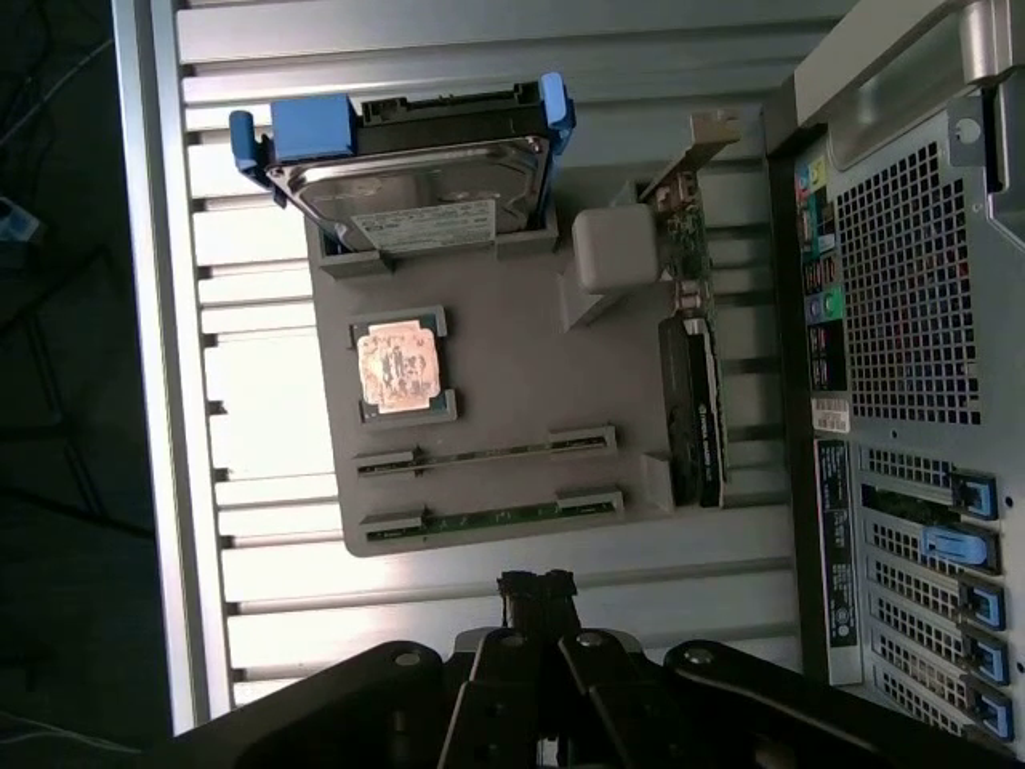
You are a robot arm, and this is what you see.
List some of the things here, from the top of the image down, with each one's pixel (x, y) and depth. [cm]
hard drive: [396, 177]; 22.6 cm
CPU processor: [399, 361]; 34.9 cm
gray plastic tray: [511, 366]; 36.2 cm

